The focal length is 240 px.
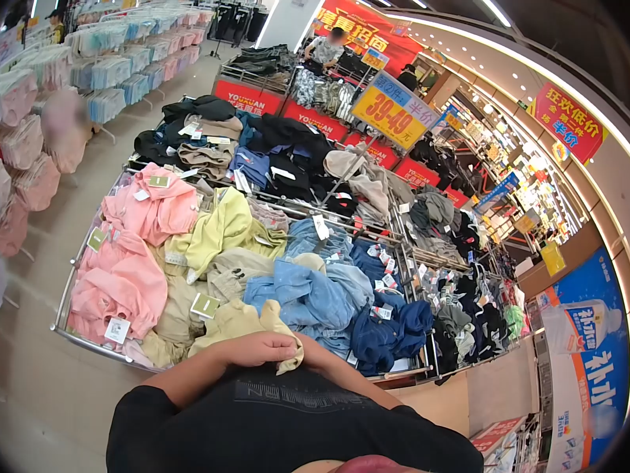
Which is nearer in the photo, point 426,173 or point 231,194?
point 231,194

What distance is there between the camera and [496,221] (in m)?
6.992

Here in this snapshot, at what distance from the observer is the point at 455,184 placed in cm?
302.2

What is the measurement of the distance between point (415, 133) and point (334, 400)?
0.935 meters

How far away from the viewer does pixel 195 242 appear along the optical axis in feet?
2.450

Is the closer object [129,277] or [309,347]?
[309,347]

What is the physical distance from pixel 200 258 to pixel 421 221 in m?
1.535

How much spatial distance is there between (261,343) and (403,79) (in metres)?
4.778

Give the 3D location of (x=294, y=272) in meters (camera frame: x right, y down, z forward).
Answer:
(-0.060, 0.105, 0.696)

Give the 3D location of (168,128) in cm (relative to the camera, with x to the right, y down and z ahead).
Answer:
(-73.7, -55.1, 97.9)

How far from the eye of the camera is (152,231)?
677 mm

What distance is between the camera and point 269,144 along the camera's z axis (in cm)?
125.8

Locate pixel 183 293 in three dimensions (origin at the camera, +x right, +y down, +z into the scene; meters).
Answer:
(-0.388, 0.168, 0.630)

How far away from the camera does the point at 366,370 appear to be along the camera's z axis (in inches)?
33.25

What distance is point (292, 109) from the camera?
226.1 centimetres

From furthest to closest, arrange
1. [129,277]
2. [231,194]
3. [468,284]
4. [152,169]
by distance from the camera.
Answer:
1. [468,284]
2. [231,194]
3. [152,169]
4. [129,277]

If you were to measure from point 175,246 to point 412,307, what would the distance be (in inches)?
40.30

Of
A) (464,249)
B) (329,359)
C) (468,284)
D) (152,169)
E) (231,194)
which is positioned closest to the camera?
(329,359)

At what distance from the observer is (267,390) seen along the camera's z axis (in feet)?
0.929

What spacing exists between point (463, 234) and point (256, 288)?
196.4cm

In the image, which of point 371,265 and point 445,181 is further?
point 445,181

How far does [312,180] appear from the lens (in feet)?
4.139

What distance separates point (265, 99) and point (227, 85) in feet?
1.426
